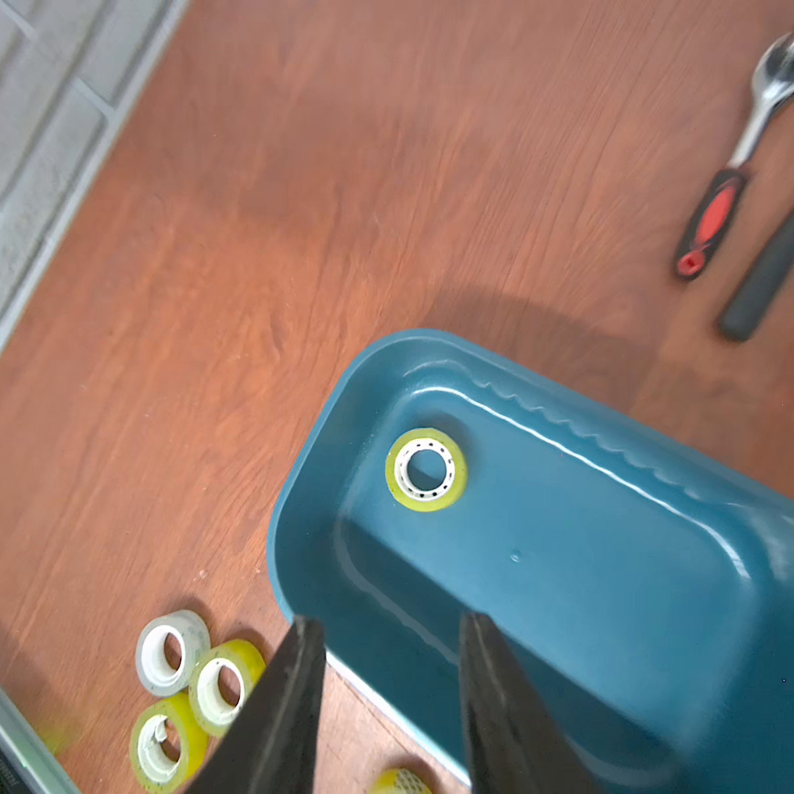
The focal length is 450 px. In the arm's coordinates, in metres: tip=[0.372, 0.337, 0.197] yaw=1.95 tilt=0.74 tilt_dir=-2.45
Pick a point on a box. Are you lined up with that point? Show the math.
Box: at (674, 619)
Where the gripper would land if lowered straight down: (484, 557)
Gap right in the image ≈ 0.099 m
Gap up in the image ≈ -0.025 m
Image right, in the arm's axes = (cos(yaw), sin(yaw)) = (cos(1.95), sin(1.95)) = (-0.370, 0.929)
Image up, in the arm's axes = (-sin(yaw), cos(yaw)) = (-0.929, -0.370)
Move = gap right × image right + gap up × image up = 0.099 × (-0.370, 0.929) + (-0.025) × (-0.929, -0.370) = (-0.013, 0.101) m
Goal = tip + move = (0.372, 0.337) + (-0.013, 0.101) = (0.359, 0.438) m
Distance to move = √((-0.013)² + 0.101²) = 0.102 m
Lined up (within 0.02 m)? 0.102 ≥ 0.02, so no
